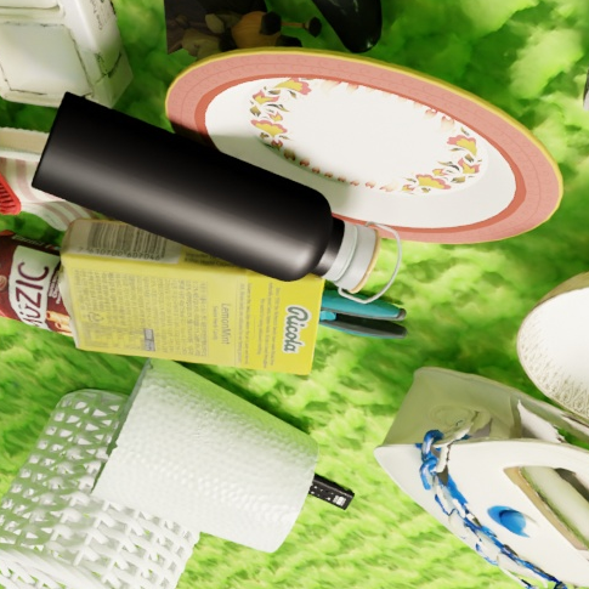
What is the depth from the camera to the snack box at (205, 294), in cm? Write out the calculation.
Edges: (61, 280), (320, 311)
Physical size across the view ≈ 18.3 cm
Apparent size = √((320 − 61)² + (311 − 280)²) = 261 px
Focal length ≈ 1110 px
Depth = focal length × physical size ÷ apparent size = 1110 × 18.3 ÷ 261 = 77.8 cm
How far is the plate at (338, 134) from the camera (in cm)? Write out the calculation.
Edges: (178, 76), (556, 206)
Physical size across the view ≈ 23.1 cm
Apparent size = √((556 − 178)² + (206 − 76)²) = 400 px
Depth = focal length × physical size ÷ apparent size = 1110 × 23.1 ÷ 400 = 64.1 cm
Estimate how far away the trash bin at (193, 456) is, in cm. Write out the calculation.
Edges: (121, 425), (304, 502)
Physical size across the view ≈ 17.0 cm
Apparent size = √((304 − 121)² + (502 − 425)²) = 199 px
Depth = focal length × physical size ÷ apparent size = 1110 × 17.0 ÷ 199 = 94.8 cm
